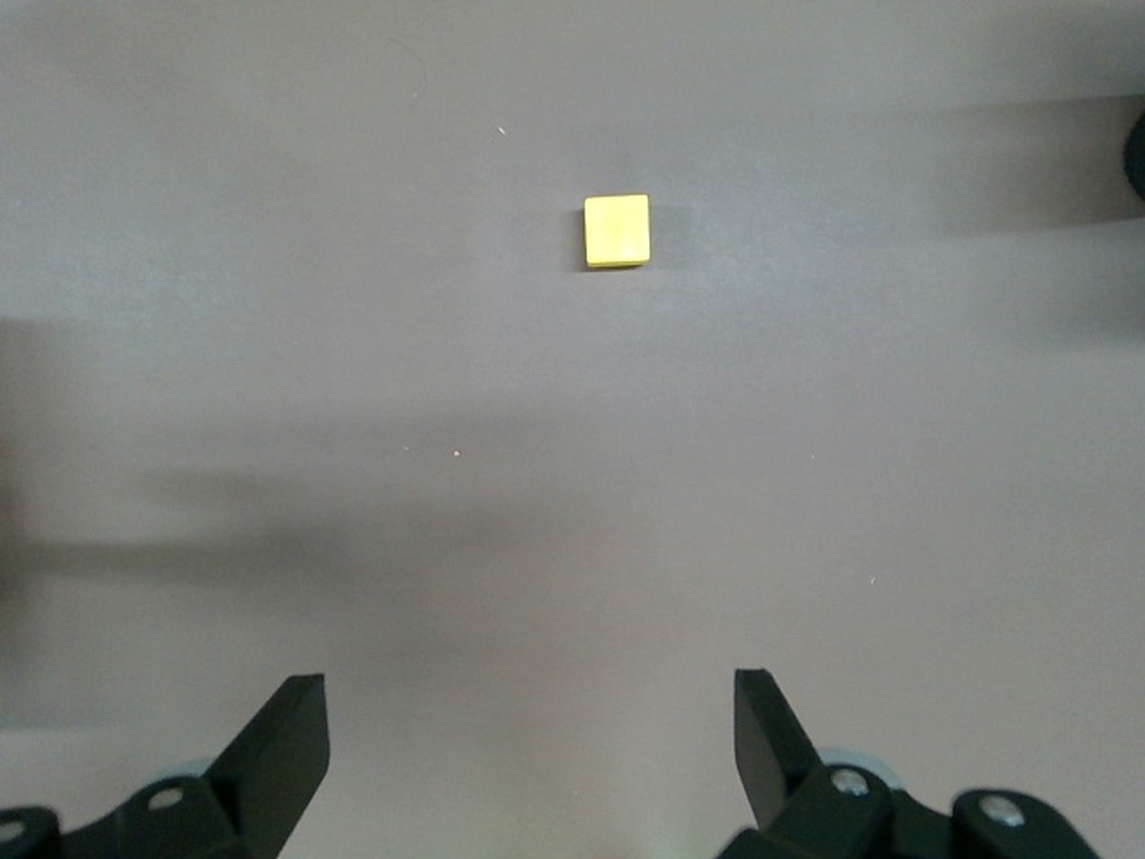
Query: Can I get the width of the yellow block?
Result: around 4.9 cm
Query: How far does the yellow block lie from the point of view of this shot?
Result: around 54.1 cm
